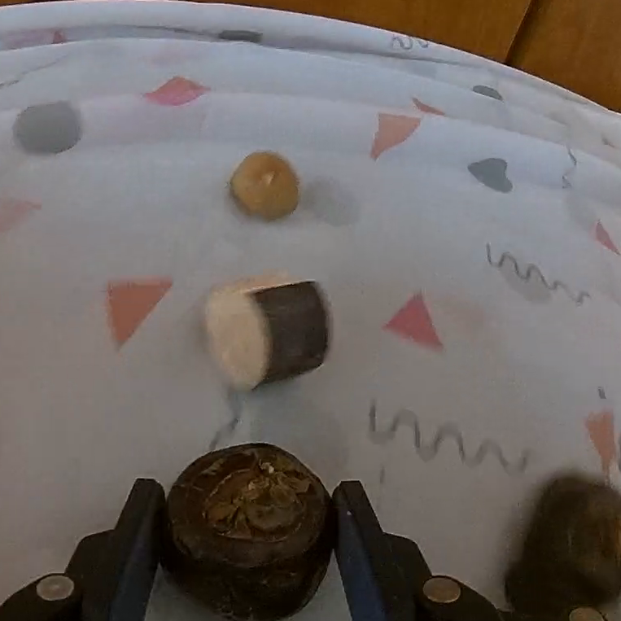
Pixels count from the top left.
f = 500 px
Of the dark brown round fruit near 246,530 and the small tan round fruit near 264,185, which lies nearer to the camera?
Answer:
The dark brown round fruit
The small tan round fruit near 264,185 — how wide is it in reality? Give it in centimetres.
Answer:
2.8 centimetres
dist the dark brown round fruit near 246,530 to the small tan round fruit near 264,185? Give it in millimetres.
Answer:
133 millimetres
